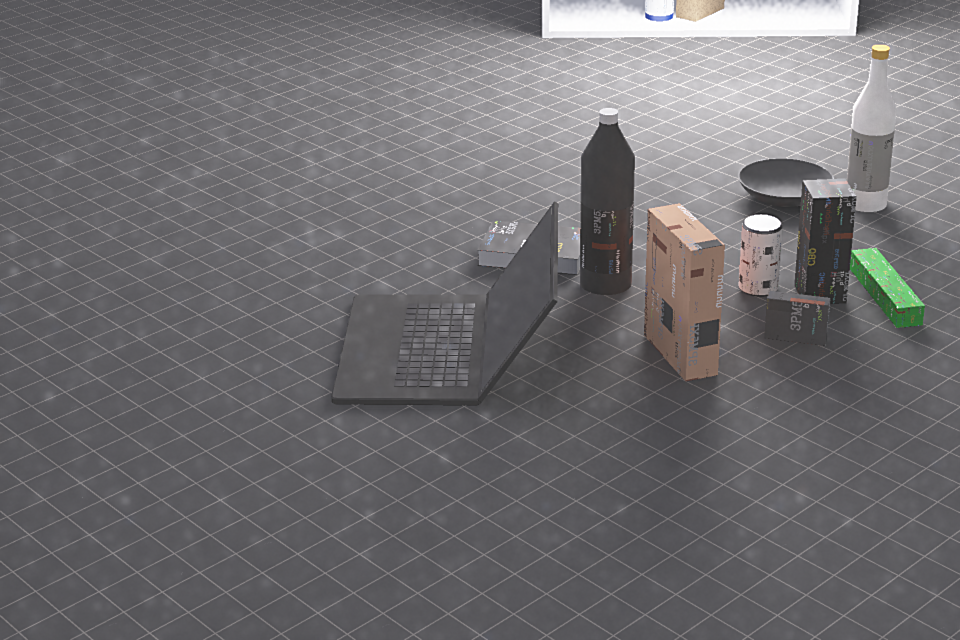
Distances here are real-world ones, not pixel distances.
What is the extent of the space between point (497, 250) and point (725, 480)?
0.734 m

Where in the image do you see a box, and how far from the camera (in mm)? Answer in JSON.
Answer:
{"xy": [683, 291], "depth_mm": 2595}

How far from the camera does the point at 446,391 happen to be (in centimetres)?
261.5

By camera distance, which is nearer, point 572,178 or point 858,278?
point 858,278

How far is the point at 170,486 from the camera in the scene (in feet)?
7.969

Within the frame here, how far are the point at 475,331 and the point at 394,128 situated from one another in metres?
0.891

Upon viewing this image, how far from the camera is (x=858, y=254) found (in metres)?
2.931

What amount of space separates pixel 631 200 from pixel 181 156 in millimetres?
1043

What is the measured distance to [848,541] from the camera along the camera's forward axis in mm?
2286

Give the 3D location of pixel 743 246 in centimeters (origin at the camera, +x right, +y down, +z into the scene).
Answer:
(43.4, -12.1, 285.9)

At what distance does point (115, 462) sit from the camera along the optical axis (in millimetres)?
2485

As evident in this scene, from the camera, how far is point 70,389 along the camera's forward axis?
266.5cm

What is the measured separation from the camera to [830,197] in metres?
2.762

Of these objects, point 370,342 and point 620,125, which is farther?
point 620,125

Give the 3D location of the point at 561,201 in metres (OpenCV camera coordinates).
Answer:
(0.152, -0.220, 3.226)

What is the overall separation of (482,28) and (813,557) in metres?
2.110

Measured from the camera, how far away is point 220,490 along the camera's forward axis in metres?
2.418

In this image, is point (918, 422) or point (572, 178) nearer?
point (918, 422)
